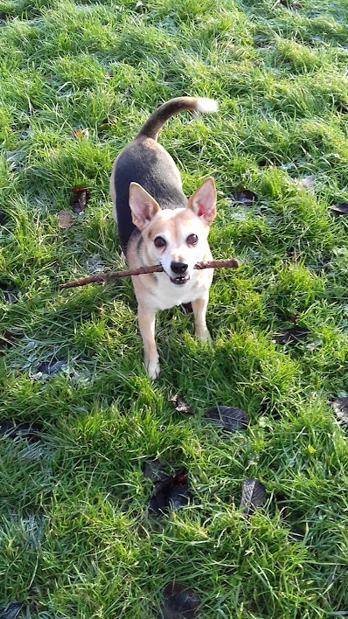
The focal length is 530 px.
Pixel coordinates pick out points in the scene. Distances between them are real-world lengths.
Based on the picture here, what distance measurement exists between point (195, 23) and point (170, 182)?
265 cm

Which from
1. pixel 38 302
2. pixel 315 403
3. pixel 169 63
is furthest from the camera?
pixel 169 63

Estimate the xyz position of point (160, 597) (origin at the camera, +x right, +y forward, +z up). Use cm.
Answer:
(-5, 218, -116)

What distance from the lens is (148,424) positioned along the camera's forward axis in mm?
2582

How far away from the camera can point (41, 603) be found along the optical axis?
86.1 inches

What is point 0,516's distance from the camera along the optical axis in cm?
242

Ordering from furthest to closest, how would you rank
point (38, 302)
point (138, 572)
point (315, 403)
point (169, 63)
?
point (169, 63) > point (38, 302) > point (315, 403) > point (138, 572)

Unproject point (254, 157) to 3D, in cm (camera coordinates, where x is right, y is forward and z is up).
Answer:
(59, 383, 111)

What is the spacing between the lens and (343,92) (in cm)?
415

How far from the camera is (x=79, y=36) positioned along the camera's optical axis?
15.5ft

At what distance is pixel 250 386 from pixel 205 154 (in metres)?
1.93

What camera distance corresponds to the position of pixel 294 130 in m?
3.94

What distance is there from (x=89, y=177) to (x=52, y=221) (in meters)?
0.47

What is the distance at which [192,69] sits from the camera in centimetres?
433

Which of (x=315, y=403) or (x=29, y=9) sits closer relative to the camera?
(x=315, y=403)

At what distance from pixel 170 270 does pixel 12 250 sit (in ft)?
4.69

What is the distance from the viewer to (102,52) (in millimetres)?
4649

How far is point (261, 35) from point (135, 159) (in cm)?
264

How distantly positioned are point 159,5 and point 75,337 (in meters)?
3.73

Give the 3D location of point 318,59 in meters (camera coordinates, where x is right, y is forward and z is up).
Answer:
(1.25, 4.47, 2.16)

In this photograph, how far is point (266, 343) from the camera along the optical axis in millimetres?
2879

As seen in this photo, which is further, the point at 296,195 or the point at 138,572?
the point at 296,195

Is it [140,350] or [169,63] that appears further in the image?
[169,63]
